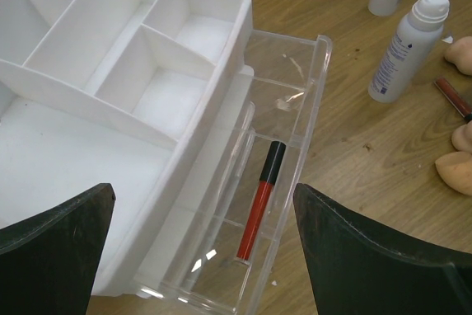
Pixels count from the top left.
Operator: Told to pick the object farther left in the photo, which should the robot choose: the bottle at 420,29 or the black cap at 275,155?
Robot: The black cap
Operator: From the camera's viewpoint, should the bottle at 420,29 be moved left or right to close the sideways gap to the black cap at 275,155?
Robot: Left
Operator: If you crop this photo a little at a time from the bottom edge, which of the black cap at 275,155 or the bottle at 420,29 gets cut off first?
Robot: The black cap
